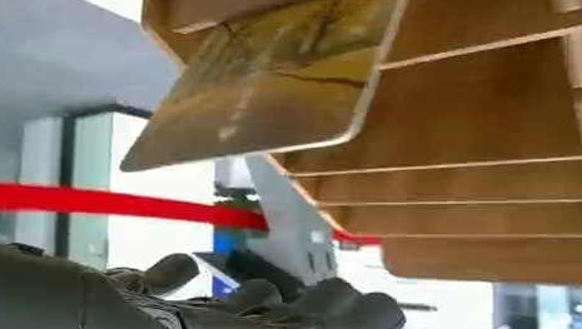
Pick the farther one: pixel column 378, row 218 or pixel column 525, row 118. Pixel column 378, row 218
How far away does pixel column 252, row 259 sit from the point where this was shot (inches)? 55.1 inches
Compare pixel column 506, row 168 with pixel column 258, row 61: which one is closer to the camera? Pixel column 258, row 61
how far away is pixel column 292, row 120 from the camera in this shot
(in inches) 4.0 inches
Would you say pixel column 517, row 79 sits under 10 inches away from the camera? Yes
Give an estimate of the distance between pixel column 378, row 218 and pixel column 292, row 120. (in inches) 5.8 inches
